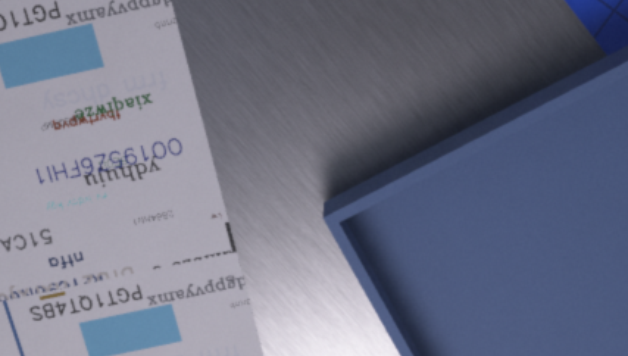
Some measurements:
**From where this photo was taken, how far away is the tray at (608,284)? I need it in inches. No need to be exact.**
15 inches

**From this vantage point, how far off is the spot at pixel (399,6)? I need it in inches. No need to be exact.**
14 inches

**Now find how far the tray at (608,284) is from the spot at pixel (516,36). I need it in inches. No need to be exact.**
5 inches

